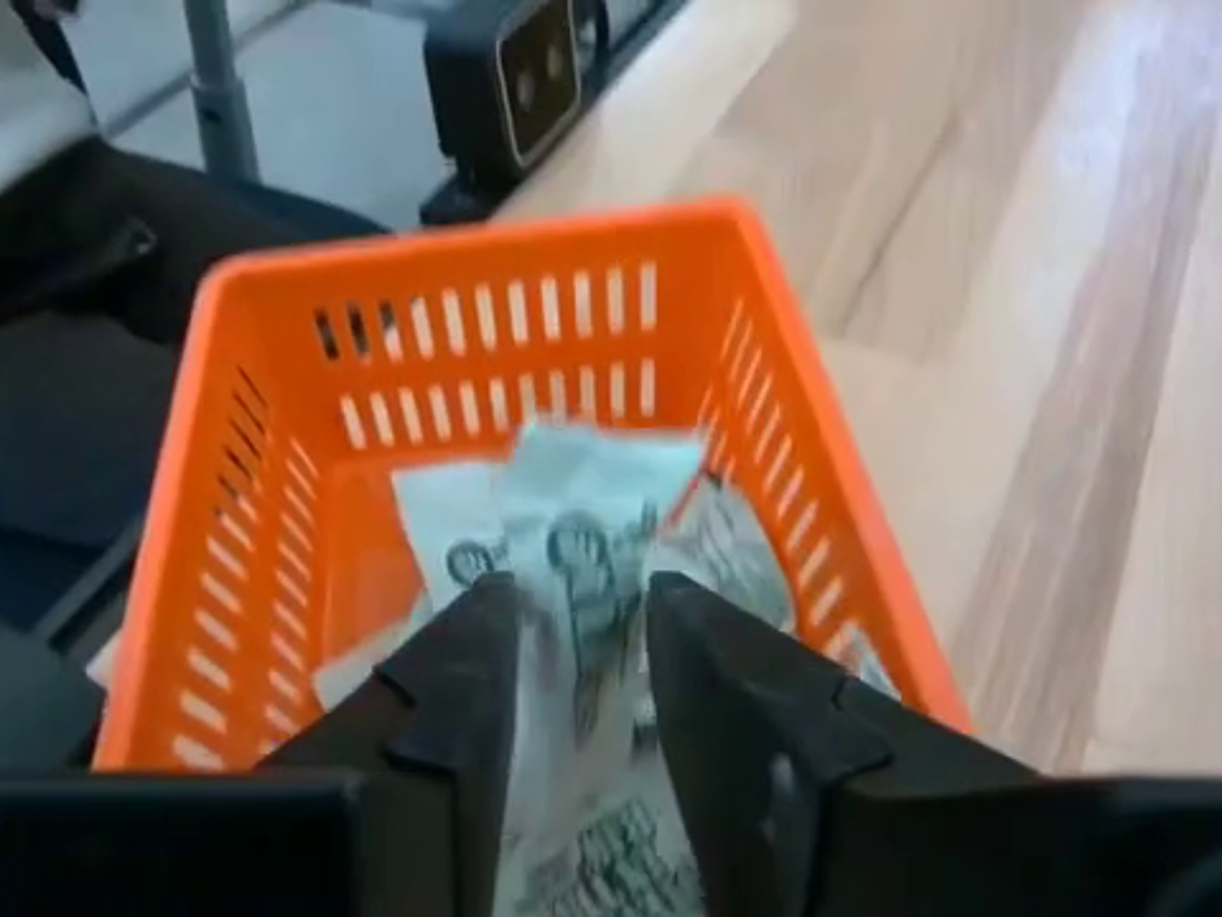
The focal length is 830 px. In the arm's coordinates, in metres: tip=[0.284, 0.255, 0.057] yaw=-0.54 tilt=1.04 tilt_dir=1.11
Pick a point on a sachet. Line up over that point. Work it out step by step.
Sachet: at (568, 566)
Going straight down, the gripper lands at: (589, 677)
Error right in the picture ≈ -0.002 m
Error up in the picture ≈ 0.017 m
Picture right, in the arm's axes = (cos(yaw), sin(yaw)) = (cos(-0.54), sin(-0.54)) = (0.858, -0.514)
Picture up, in the arm's axes = (-sin(yaw), cos(yaw)) = (0.514, 0.858)
Move = error right × picture right + error up × picture up = -0.002 × (0.858, -0.514) + 0.017 × (0.514, 0.858) = (0.007, 0.016) m
Goal = tip + move = (0.284, 0.255) + (0.007, 0.016) = (0.291, 0.271) m
Length of the move = √(0.007² + 0.016²) = 0.017 m
Lined up before the move (within 0.02 m)? 0.017 < 0.02, so yes
